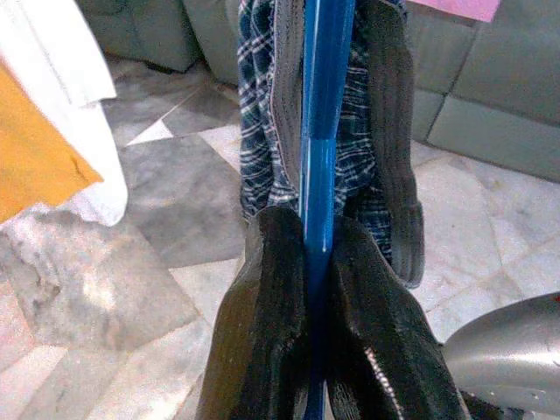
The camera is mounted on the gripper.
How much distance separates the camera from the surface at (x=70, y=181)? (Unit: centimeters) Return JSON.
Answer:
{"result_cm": 73.4}
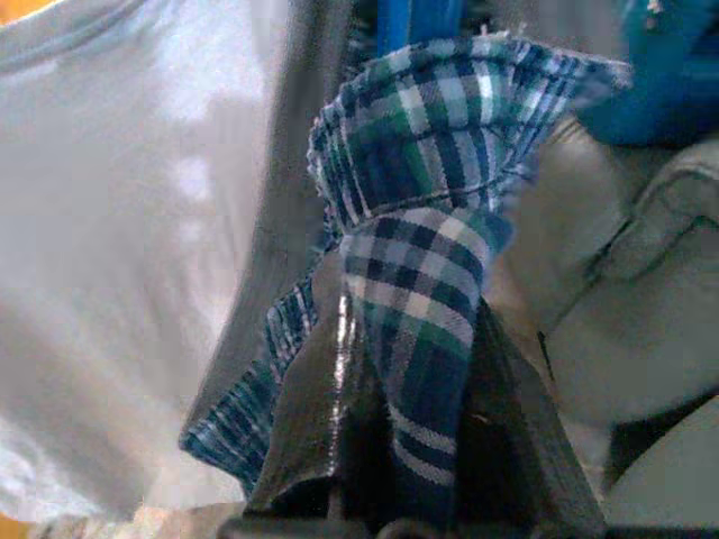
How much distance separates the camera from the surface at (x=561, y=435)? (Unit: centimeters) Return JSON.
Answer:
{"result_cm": 6.4}
